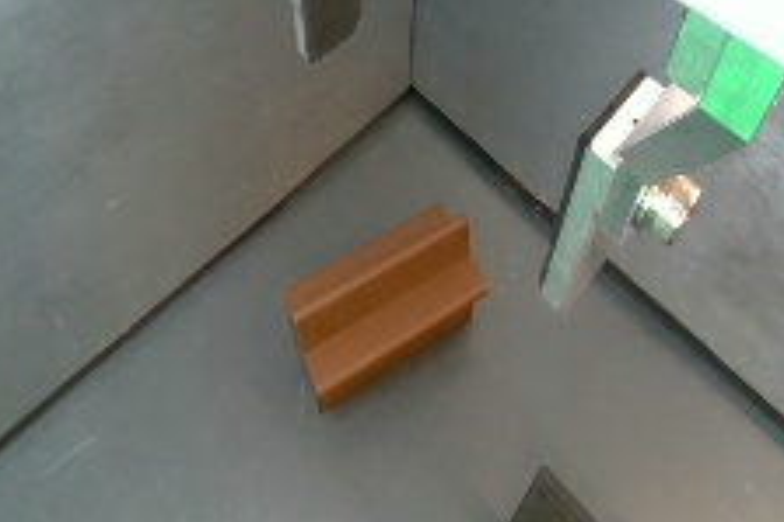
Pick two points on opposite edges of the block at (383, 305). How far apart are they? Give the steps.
Actual span ≈ 9.9 cm
Edges: (301, 352), (469, 258)
Apparent span = sqrt((469 - 301)^2 + (352 - 258)^2) = 193 px
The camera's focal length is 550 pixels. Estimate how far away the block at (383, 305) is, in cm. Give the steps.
Depth = focal length * actual span / apparent span = 550 * 9.9 / 193 = 28.2 cm
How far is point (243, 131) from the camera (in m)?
0.344
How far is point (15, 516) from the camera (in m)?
0.274
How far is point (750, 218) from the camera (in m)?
0.299
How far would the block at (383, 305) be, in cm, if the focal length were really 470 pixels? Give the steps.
Depth = focal length * actual span / apparent span = 470 * 9.9 / 193 = 24.1 cm
